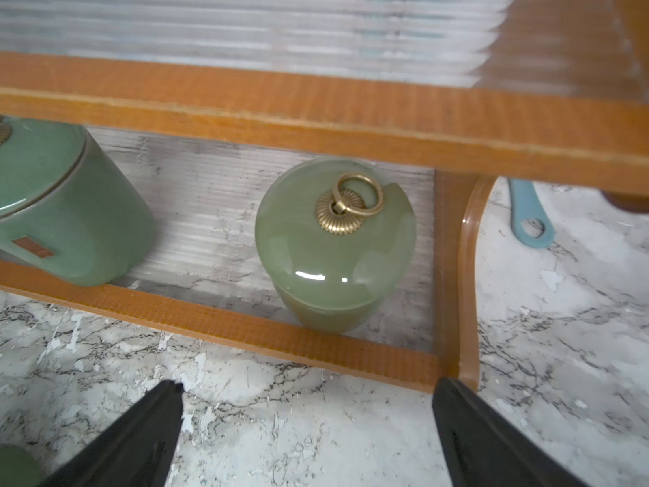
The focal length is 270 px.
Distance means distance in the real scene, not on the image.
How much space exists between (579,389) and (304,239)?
20.6 cm

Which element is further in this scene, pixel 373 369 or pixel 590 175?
pixel 373 369

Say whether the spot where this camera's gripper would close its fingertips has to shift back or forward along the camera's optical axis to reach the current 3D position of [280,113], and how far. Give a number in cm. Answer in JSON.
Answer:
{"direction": "back", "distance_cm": 2.8}

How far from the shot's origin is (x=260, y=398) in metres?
0.182

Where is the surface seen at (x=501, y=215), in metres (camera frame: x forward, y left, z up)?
(0.243, -0.147, 0.022)

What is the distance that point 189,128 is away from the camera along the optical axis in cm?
7.2

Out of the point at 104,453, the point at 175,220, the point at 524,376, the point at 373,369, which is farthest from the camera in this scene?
the point at 175,220

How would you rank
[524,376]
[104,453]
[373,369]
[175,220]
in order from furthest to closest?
[175,220] → [524,376] → [373,369] → [104,453]

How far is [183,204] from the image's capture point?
239mm

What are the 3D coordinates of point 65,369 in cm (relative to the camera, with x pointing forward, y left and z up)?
(18.4, 19.1, -8.7)

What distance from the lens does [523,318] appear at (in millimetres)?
208

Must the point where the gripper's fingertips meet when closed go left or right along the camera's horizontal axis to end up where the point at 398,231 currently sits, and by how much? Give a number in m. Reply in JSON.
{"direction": "right", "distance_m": 0.039}

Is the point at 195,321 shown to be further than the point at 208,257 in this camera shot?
No

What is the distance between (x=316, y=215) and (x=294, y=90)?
5.4cm

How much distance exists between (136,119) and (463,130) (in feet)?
0.280

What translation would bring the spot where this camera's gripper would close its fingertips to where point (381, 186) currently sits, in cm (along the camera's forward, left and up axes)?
(3.1, -3.3, 7.4)

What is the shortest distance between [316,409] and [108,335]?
16.4 cm

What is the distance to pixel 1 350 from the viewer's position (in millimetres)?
187

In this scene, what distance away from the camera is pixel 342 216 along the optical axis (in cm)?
11.6

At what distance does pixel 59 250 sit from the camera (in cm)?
14.7

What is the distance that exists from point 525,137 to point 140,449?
0.122 metres

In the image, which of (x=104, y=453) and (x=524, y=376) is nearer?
(x=104, y=453)

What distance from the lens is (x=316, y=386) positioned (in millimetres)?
186

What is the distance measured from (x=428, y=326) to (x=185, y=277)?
0.188 meters

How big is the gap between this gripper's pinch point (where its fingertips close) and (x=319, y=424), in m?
0.101

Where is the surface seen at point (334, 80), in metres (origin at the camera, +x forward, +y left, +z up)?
(0.073, -0.002, 0.041)

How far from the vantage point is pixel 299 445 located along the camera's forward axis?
6.77 inches
